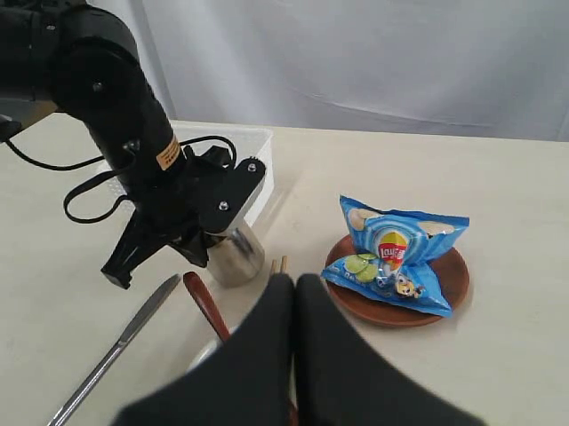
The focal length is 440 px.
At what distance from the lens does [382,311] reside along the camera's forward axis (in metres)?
0.434

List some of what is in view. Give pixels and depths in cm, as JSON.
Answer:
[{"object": "cup", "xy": [233, 256], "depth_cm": 47.0}]

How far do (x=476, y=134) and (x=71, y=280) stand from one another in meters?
0.829

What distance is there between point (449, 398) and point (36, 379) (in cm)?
39.5

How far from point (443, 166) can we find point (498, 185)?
0.080 metres

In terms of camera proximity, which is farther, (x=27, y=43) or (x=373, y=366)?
(x=27, y=43)

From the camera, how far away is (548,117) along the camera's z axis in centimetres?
87.1

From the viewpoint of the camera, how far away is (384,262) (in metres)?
0.432

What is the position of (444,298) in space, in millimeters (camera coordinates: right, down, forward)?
(153, 99, 421)

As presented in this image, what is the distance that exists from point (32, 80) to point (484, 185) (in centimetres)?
53.5

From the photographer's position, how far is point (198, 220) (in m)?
0.381

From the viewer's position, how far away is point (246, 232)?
0.476 metres

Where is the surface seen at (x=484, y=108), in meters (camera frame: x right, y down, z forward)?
(0.418, -0.180, 0.916)

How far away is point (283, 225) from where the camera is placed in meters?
0.585

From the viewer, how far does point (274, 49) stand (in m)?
1.027

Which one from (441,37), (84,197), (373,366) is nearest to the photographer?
(373,366)

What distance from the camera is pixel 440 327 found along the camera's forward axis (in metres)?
0.427

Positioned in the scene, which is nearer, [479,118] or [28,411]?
[28,411]
